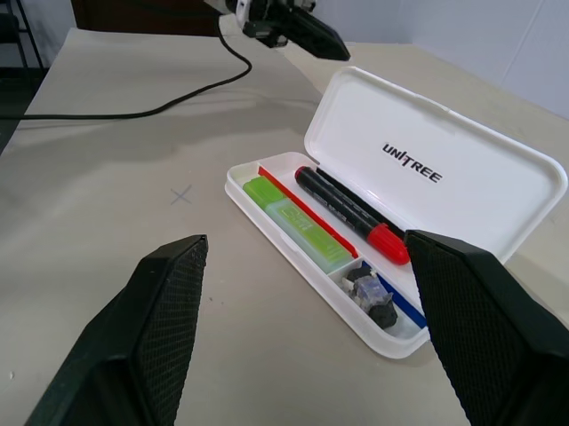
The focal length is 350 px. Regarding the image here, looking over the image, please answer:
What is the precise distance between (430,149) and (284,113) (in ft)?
0.757

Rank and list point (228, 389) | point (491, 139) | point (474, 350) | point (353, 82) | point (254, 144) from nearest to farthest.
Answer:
point (474, 350) < point (228, 389) < point (491, 139) < point (353, 82) < point (254, 144)

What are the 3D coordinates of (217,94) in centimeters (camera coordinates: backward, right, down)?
(-46.5, -8.2, -15.8)

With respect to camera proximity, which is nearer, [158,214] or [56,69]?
[158,214]

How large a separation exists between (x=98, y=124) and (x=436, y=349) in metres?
0.388

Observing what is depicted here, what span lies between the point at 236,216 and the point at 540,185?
213 millimetres

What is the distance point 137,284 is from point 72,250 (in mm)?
201

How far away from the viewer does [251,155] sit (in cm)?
36.4

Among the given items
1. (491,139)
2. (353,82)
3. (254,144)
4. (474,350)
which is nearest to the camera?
(474,350)

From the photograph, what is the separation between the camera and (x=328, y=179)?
0.318m

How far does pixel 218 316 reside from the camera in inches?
8.58

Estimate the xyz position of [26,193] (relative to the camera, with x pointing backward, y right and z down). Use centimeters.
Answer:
(-27.0, -19.7, -1.5)

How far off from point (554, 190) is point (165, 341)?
0.240 m

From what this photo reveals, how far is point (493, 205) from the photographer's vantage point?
9.31 inches

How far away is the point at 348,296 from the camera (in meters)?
0.217

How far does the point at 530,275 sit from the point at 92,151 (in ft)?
1.314

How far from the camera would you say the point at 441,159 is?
25.8 centimetres

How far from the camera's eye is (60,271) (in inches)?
8.78

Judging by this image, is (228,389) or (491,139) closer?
(228,389)

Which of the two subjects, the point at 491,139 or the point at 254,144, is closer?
the point at 491,139

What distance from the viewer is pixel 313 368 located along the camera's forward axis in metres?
0.199

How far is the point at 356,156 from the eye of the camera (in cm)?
31.4

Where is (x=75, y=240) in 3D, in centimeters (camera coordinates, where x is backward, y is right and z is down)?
(-24.3, -14.3, 1.9)
